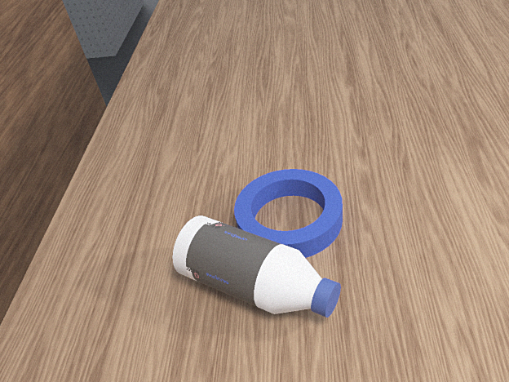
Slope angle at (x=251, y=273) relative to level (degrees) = 39
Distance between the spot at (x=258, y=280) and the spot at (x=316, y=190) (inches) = 5.9
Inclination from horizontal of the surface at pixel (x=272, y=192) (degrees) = 90
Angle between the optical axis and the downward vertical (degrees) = 49
